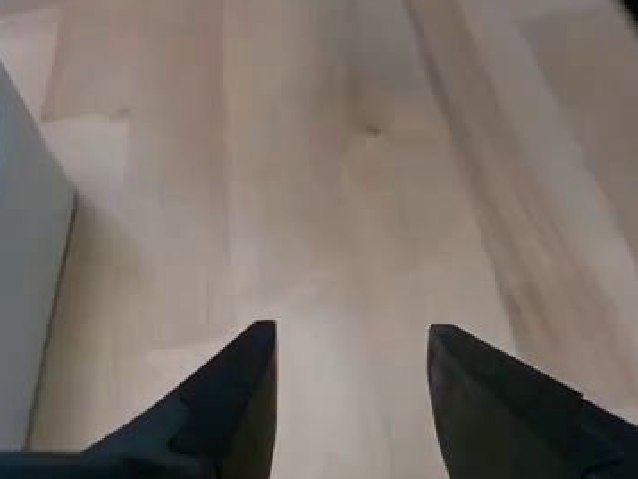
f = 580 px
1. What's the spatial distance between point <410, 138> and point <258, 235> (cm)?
7.6 cm
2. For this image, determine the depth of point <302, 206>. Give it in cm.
Roughly 23.4 cm.
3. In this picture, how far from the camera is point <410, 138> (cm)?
It's roughly 24.6 cm from the lens.
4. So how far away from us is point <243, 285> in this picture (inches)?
8.6 in.
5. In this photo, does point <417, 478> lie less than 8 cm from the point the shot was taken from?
No
